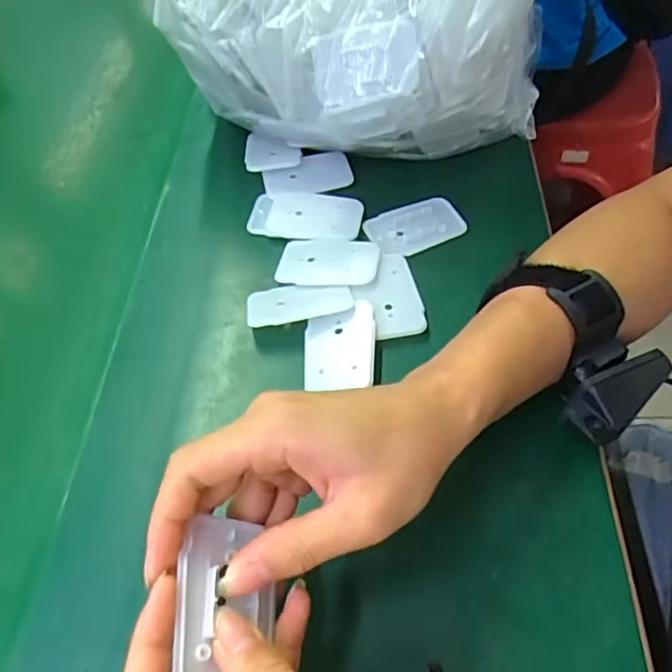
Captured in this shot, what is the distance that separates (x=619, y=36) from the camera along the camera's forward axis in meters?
0.826

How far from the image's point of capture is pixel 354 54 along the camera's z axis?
1.238 feet

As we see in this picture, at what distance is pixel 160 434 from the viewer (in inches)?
13.92

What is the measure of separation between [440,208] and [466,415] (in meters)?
0.222

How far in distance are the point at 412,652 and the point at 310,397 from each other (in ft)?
0.456

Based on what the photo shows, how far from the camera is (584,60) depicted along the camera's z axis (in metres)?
0.810

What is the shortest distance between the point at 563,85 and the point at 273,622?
82.3cm

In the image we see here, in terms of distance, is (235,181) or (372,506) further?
(235,181)

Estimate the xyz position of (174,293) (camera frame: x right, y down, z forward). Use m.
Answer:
(-0.114, -0.030, 0.418)

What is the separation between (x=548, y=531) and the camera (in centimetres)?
30.3

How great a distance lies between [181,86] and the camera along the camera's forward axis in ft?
1.871

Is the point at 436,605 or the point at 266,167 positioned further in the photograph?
the point at 266,167

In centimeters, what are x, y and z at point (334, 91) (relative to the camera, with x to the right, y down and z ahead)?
(-0.1, -16.0, 38.6)

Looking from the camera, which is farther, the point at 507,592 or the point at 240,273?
the point at 240,273

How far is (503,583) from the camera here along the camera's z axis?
293mm

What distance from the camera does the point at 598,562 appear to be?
28.9 cm

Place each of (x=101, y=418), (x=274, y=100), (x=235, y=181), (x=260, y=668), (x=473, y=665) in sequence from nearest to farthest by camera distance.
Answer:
(x=260, y=668), (x=473, y=665), (x=101, y=418), (x=274, y=100), (x=235, y=181)

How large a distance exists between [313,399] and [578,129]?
2.781ft

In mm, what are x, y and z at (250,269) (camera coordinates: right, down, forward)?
(-61, -48, 421)

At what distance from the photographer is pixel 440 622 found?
287 millimetres

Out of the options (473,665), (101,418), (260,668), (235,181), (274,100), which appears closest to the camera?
(260,668)

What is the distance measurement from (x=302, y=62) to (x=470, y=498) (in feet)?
0.961

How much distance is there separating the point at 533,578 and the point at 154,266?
320 millimetres
